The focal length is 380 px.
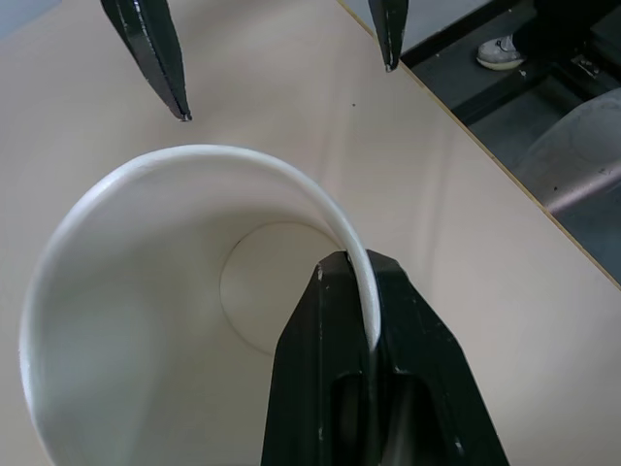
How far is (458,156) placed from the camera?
28.7 cm

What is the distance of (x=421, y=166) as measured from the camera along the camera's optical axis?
292 millimetres

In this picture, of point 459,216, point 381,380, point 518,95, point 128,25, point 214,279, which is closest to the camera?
point 381,380

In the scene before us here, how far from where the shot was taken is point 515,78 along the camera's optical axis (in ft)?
3.353

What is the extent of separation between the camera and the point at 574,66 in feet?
3.262

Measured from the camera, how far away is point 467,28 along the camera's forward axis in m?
1.065

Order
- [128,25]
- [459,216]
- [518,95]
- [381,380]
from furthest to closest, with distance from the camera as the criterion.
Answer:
[518,95], [459,216], [128,25], [381,380]

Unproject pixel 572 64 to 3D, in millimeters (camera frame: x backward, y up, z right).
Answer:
(-996, 450, 692)

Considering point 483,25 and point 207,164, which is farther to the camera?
point 483,25

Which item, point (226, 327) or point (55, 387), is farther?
point (226, 327)

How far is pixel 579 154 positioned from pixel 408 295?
0.424m

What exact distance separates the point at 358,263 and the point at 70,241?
53 mm

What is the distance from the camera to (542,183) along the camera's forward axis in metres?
0.413

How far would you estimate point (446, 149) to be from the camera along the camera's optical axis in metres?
0.291

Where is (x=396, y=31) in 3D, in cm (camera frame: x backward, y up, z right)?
(-11.8, 6.3, 2.7)

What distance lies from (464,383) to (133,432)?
0.227ft

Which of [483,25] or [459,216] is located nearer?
[459,216]

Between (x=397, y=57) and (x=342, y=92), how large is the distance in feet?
0.709

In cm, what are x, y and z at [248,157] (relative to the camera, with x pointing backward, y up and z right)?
(-6.4, 1.3, -1.0)

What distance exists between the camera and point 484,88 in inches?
40.75

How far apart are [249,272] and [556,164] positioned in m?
0.395

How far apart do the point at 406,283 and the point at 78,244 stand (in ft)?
0.202

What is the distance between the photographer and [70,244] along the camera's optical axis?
0.230 feet
